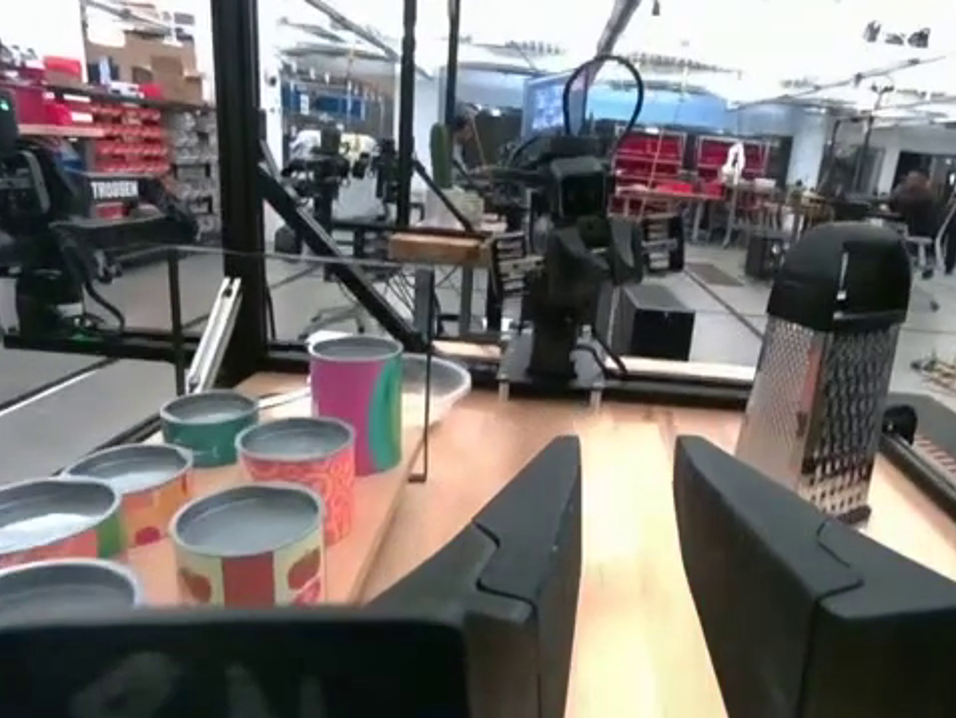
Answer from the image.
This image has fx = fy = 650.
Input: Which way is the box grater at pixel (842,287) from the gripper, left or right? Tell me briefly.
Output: Right, no doubt.
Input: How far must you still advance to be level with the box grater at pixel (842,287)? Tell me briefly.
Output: 36.1 cm more.
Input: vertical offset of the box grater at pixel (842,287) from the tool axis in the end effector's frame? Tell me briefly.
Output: Shift 5.9 cm down.
